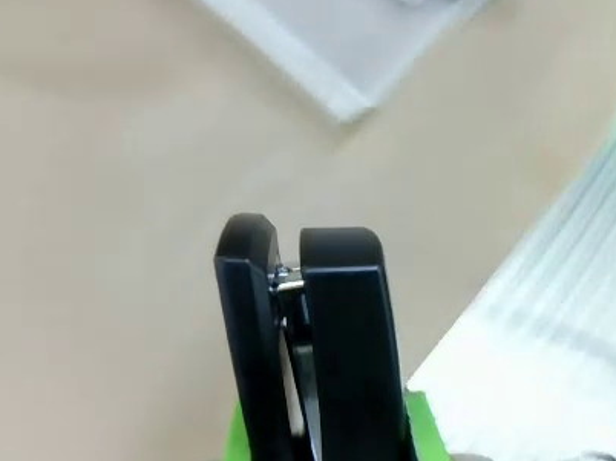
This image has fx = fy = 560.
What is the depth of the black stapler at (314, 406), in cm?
13.0
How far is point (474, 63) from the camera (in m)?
0.474
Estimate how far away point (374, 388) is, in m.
0.125
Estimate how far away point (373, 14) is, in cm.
46.0
